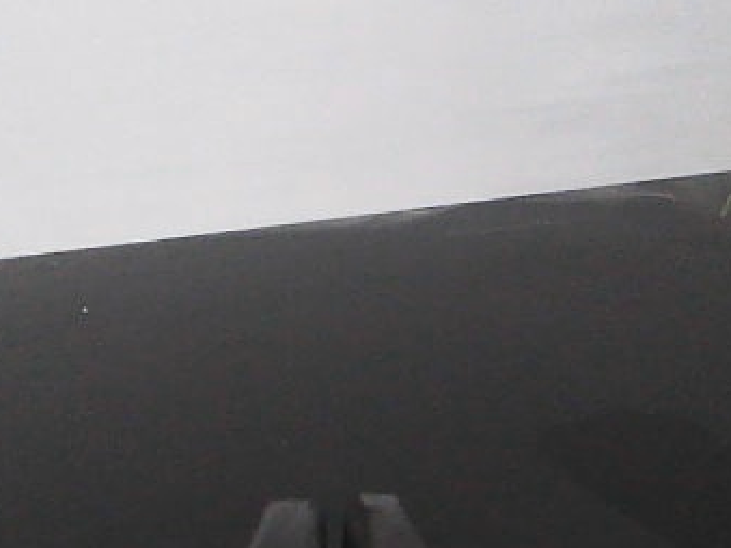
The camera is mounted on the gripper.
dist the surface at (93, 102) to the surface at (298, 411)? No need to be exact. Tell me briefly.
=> The surface at (93, 102) and the surface at (298, 411) sit about 14 inches from each other.
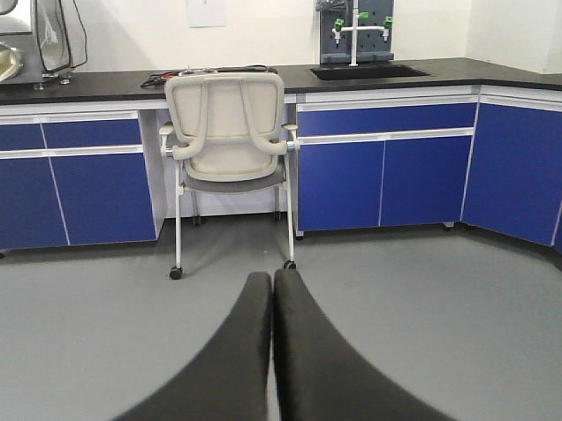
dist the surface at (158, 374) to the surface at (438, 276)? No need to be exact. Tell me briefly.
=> The surface at (158, 374) and the surface at (438, 276) sit about 45 inches from each other.
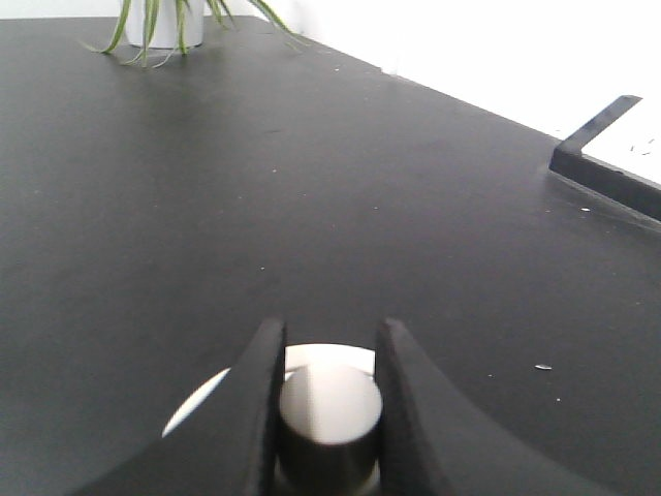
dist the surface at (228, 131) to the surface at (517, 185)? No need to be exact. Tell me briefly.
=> The surface at (228, 131) and the surface at (517, 185) sit about 12 inches from each other.
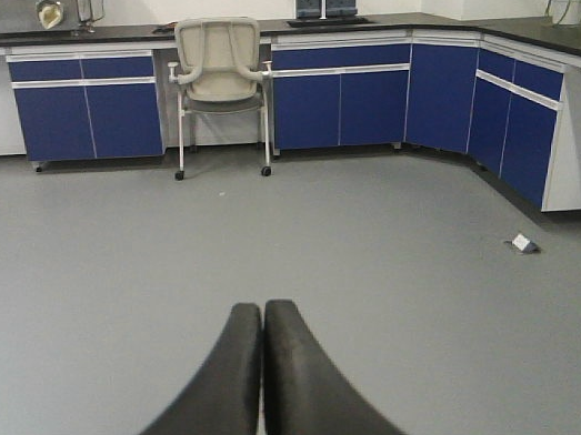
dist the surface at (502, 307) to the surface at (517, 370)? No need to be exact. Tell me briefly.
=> The surface at (502, 307) and the surface at (517, 370) sit about 12 inches from each other.
